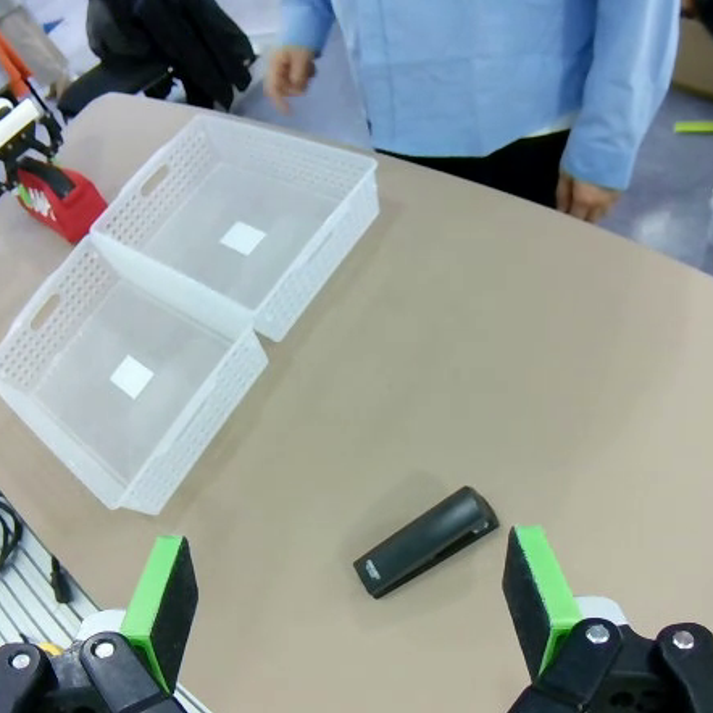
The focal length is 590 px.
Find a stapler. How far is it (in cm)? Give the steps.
Position in the image: (426, 539)
Endpoints: (362, 581), (488, 502)
Size in the image = √((488 - 362)² + (581 - 502)²) = 149 px
Real size ≈ 11.5 cm
Distance from the camera = focal length × real size / size in the image = 590 × 11.5 / 149 = 45.5 cm
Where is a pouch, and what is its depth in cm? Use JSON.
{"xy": [57, 199], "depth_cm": 70.3}
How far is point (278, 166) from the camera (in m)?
0.686
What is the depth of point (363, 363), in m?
0.563
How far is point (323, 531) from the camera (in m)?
0.501
